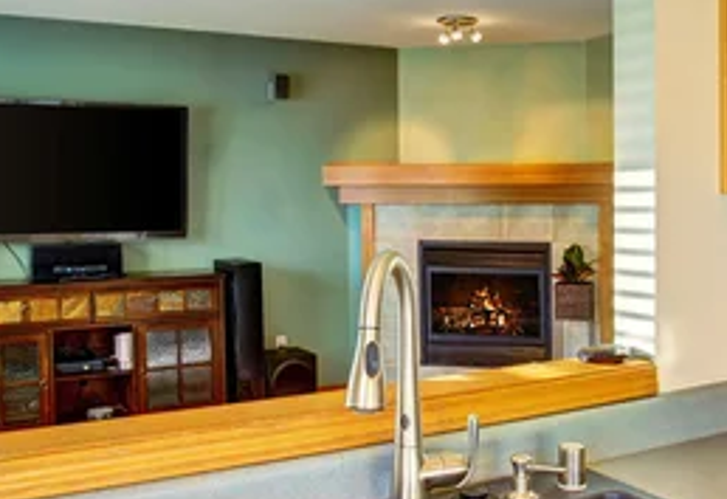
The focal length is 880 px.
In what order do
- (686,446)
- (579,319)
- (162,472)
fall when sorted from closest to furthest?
(162,472), (686,446), (579,319)

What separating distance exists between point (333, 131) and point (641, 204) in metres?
4.55

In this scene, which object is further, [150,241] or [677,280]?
[150,241]

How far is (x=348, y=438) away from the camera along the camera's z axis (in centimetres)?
138

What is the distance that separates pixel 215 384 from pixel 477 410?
416cm

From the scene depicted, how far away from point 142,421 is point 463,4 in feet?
12.6

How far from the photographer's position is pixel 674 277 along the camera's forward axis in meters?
1.67

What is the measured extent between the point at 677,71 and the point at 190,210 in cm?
443

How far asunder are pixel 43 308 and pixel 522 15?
10.3 feet

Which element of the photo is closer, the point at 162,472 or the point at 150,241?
the point at 162,472

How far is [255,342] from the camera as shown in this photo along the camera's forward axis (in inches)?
215

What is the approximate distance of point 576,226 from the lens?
5291 millimetres

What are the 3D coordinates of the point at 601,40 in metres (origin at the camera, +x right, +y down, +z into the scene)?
(1.59, -1.39, 5.61)

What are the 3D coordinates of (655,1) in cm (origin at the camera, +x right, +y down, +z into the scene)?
(56, -48, 161)

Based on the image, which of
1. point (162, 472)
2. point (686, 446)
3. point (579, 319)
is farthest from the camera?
point (579, 319)

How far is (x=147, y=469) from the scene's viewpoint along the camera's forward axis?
1.27m

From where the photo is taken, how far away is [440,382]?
5.24ft

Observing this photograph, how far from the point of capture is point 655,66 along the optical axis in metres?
1.62

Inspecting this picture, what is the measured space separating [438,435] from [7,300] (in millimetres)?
4042

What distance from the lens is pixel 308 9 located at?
16.4ft

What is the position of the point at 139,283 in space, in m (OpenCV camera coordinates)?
(-1.24, 0.18, 5.24)

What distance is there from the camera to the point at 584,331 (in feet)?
17.3
